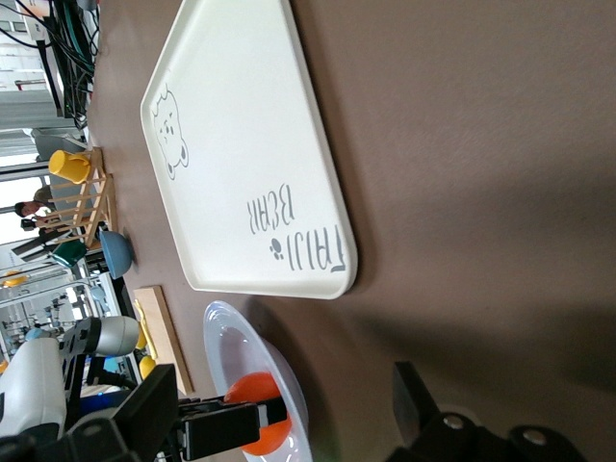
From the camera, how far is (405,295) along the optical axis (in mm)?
210

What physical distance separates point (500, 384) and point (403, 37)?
16.8 cm

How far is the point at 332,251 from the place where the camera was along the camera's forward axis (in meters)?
0.25

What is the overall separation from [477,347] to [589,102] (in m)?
0.12

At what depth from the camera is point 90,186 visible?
107.5cm

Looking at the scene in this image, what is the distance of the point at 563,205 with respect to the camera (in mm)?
134

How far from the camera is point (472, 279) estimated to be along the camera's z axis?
0.17m

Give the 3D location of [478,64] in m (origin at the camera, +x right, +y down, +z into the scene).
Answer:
(0.067, -0.066, 0.146)

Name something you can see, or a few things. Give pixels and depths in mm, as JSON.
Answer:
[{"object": "orange", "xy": [253, 390], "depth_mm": 350}, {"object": "plate", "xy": [227, 351], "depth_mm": 429}]

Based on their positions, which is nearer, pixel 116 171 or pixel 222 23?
pixel 222 23

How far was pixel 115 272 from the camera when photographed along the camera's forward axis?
0.97 meters

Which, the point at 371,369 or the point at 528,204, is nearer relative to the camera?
the point at 528,204

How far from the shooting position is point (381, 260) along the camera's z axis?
219 millimetres

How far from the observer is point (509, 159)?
0.14m

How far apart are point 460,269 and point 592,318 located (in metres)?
0.05

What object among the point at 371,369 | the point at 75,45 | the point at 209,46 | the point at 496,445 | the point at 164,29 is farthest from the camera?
the point at 75,45

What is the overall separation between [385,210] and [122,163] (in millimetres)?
747

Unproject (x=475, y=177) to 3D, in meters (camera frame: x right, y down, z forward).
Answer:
(0.071, -0.024, 0.159)
